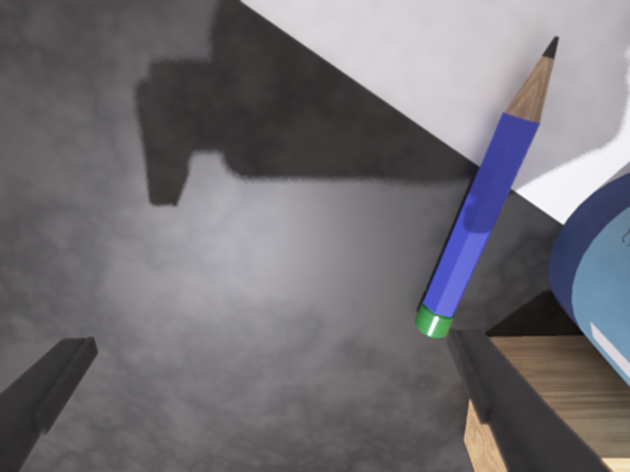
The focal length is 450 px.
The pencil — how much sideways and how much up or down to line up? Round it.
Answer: 0.06 m right and 0.02 m up.
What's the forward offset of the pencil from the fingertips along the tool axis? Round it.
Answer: Approximately 0.03 m.
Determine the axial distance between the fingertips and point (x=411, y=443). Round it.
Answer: Approximately 0.04 m.
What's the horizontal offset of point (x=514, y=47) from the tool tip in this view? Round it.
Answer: 0.06 m right.
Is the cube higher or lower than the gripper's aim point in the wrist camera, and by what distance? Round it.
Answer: 0.03 m down.
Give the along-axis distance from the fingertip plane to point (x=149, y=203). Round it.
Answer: Approximately 0.05 m.
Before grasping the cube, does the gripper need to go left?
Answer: Nope.
